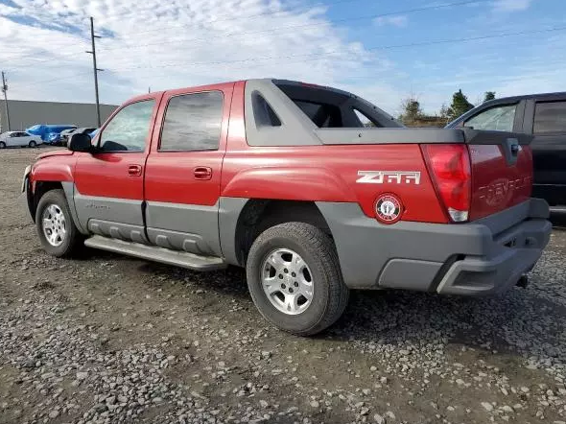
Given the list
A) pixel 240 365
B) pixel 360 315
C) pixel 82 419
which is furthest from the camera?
pixel 360 315

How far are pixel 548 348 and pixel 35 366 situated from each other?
329 centimetres

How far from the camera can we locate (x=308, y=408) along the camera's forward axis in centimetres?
245

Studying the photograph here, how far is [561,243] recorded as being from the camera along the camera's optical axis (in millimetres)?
5883

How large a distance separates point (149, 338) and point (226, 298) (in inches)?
35.5

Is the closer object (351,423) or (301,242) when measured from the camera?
(351,423)

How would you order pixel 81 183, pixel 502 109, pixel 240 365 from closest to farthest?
pixel 240 365
pixel 81 183
pixel 502 109

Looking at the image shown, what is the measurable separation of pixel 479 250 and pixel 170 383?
191cm

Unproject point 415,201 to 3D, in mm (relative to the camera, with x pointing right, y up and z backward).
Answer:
(769, 59, -2690)

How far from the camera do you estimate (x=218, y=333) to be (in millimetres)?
3353

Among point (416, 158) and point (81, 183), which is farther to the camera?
point (81, 183)

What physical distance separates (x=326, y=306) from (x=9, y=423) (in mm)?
1853

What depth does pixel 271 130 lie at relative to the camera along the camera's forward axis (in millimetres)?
3352

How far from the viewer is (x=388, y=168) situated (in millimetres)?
2752

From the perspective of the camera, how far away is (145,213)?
4.10 meters

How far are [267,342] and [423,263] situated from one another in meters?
1.21

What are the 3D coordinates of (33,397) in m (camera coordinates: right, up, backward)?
(-1.36, -1.01, -2.52)

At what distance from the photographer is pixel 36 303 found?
3.86 metres

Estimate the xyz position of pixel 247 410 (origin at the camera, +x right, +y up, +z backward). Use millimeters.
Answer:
(-183, -1032, -2426)

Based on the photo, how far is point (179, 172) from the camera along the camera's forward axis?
379cm

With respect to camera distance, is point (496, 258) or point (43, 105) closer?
point (496, 258)

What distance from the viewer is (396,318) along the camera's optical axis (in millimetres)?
3575

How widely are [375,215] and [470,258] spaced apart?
0.59m
